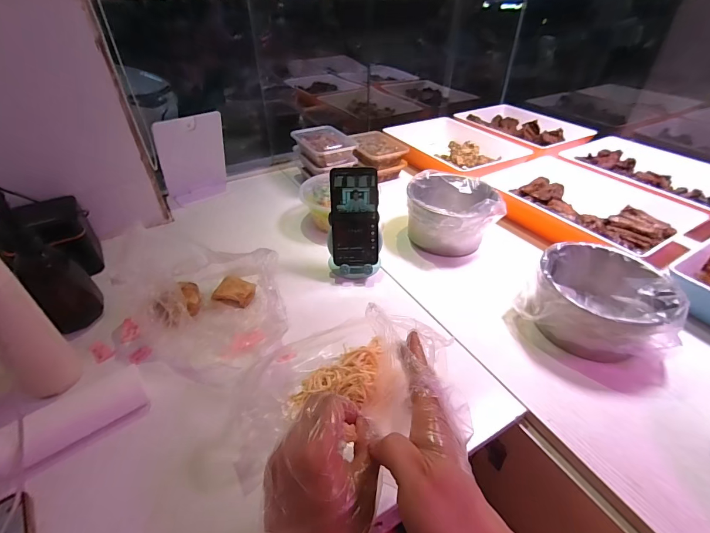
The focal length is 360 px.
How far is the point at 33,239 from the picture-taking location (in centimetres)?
50.2

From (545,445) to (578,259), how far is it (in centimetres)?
30.4

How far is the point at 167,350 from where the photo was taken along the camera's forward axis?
1.694 feet

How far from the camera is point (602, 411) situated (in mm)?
450

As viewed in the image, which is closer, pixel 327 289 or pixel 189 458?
pixel 189 458

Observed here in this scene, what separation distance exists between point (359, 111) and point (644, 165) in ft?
3.020

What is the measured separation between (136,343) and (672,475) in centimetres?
70.1

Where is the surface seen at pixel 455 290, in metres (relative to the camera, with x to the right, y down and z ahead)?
(0.177, 0.043, 0.635)

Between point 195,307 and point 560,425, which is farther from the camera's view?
point 195,307

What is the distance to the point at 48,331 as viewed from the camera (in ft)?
1.485

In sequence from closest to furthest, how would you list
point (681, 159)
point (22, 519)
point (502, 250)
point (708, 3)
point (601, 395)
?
point (22, 519)
point (601, 395)
point (502, 250)
point (681, 159)
point (708, 3)

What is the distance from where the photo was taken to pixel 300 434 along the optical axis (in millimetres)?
265

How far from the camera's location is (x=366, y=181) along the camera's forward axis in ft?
1.938

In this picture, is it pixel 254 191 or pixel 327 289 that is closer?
pixel 327 289

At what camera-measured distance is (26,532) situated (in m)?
0.344

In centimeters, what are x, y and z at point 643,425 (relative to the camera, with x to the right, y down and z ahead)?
(34.6, 19.1, 43.3)

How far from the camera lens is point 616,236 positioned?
2.299 feet

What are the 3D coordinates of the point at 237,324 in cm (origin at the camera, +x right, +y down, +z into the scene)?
(-17.6, 8.7, 54.0)

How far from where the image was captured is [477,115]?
122.2cm

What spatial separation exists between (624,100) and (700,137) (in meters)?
0.525

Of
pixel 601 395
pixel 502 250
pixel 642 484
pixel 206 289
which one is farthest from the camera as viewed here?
pixel 502 250

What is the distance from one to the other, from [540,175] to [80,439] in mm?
1003

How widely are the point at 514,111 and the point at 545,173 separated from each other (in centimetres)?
53.2
